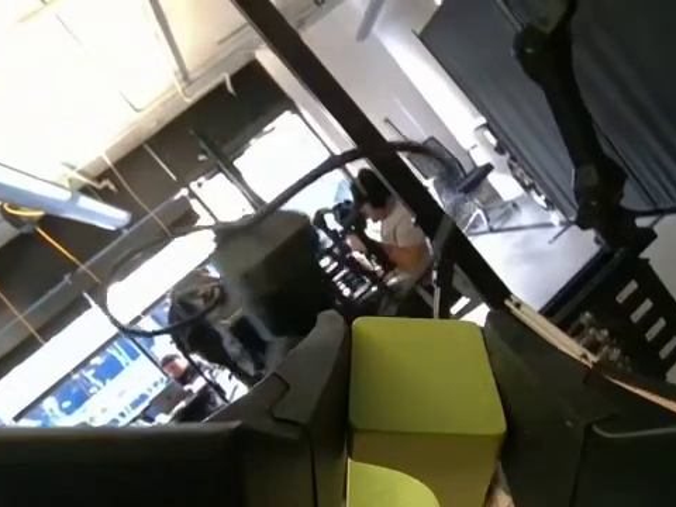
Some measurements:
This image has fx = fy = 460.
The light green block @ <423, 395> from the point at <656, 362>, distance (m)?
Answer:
~0.81 m
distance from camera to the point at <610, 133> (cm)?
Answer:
~228 cm
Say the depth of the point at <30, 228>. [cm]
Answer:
~407 cm
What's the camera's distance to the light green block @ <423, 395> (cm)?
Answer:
~9 cm
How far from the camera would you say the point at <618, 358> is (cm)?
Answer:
~70 cm
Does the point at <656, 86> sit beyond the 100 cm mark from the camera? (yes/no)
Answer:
Yes
